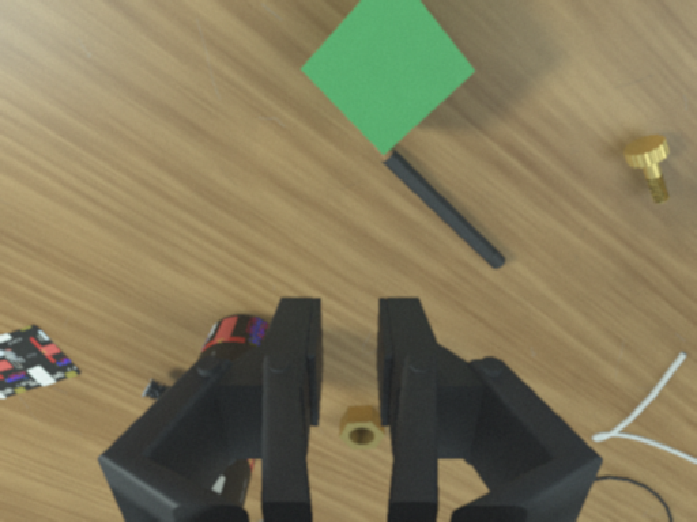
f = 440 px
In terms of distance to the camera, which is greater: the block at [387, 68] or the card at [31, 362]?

card

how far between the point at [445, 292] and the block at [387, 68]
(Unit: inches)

6.4

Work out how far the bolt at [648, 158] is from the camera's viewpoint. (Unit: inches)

9.1

